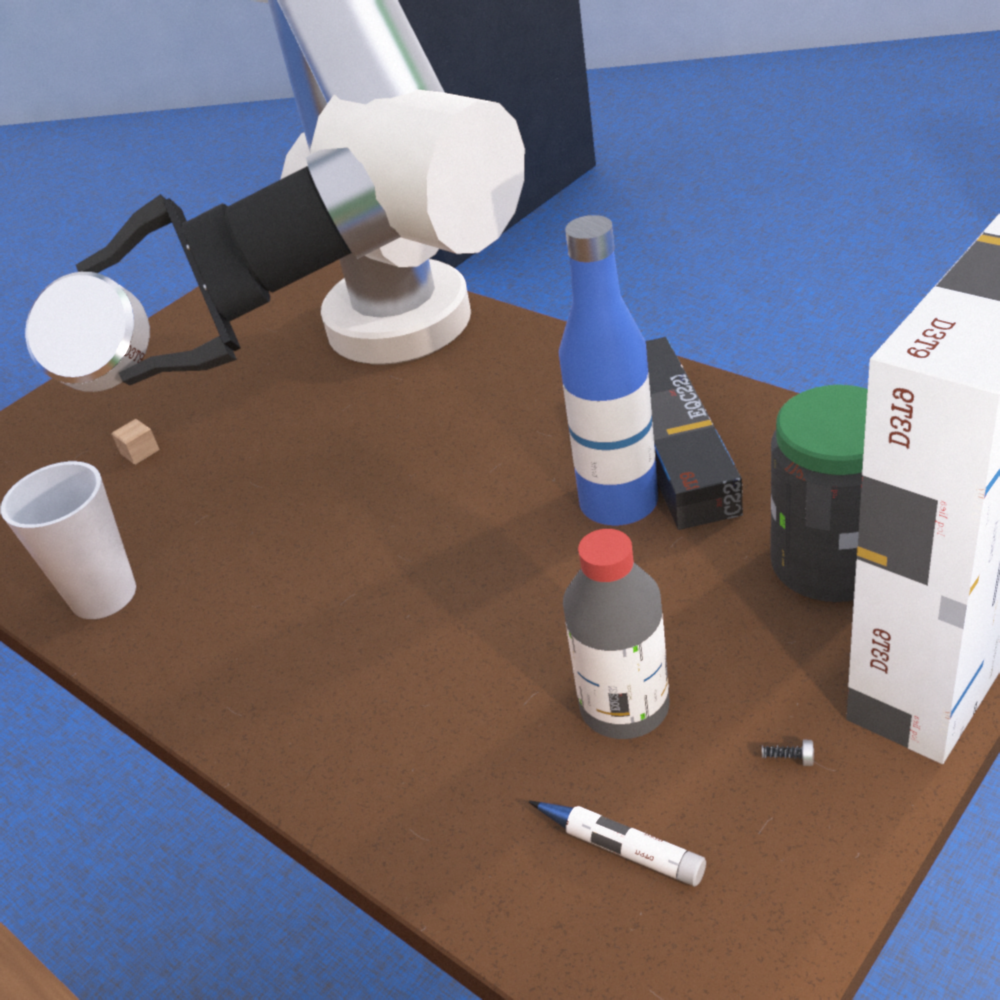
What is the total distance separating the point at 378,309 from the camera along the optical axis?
1.086 metres

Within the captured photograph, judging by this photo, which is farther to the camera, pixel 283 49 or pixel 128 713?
pixel 283 49

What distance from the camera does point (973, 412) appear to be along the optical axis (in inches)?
20.94

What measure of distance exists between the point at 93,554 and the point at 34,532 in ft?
0.151

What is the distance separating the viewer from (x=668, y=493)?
0.876 metres

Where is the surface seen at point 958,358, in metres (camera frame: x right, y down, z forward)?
(0.208, -0.064, 0.540)

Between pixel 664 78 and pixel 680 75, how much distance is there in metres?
0.045

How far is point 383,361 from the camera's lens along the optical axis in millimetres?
1089

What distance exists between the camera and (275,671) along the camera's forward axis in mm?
824

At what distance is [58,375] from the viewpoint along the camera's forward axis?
0.869 m

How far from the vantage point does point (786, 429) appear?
29.16 inches

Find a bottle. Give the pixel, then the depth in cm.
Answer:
[616,639], 67.8 cm

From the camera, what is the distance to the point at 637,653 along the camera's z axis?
68.9cm

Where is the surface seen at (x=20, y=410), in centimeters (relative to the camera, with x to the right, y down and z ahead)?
(-45.5, -8.5, 112.9)

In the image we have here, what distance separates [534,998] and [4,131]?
3.766m

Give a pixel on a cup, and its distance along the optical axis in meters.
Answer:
(72, 539), 0.833 meters

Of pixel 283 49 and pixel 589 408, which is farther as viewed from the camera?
pixel 283 49

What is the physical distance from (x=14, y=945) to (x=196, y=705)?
0.386m

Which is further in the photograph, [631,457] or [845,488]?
[631,457]
